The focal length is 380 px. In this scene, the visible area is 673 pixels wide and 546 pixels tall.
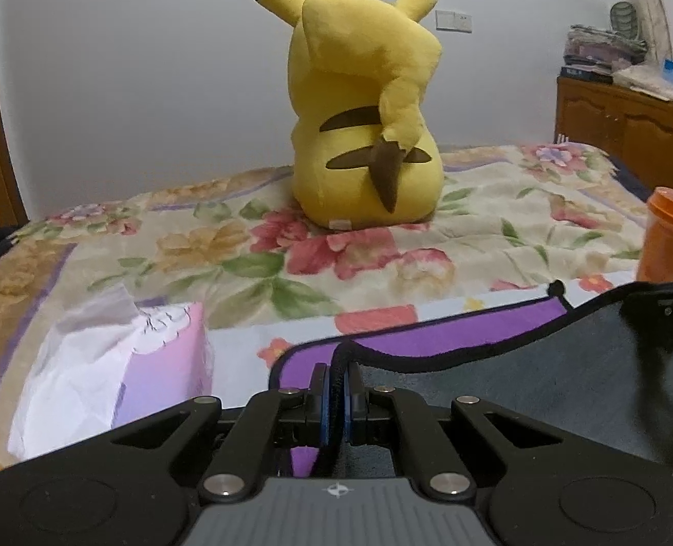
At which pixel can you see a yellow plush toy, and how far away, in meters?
[362,134], 0.498 meters

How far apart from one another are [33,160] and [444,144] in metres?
1.848

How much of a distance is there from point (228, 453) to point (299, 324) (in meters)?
0.278

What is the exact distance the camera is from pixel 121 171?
137.0cm

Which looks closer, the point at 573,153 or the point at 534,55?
the point at 573,153

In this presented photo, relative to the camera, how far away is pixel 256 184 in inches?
28.51

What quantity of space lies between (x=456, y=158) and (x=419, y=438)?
32.92 inches

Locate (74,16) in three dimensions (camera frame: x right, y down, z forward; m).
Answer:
(-1.042, -1.029, 0.981)

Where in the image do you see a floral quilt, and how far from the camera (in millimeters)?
[244, 256], 505 millimeters

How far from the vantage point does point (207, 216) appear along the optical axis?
25.18 inches

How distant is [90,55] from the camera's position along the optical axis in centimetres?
109.3

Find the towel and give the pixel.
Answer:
(516, 369)

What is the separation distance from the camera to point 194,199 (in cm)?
70.6

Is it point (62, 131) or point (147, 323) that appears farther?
point (62, 131)

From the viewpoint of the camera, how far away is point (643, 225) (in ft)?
1.813

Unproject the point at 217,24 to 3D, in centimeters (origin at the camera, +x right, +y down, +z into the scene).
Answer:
(-45.0, -94.1, 117.2)

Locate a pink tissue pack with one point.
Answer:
[150, 364]

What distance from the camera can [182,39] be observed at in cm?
116.7

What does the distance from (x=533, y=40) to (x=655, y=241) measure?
5.394 ft

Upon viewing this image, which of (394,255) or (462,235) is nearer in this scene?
(394,255)

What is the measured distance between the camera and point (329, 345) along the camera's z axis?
31.2cm
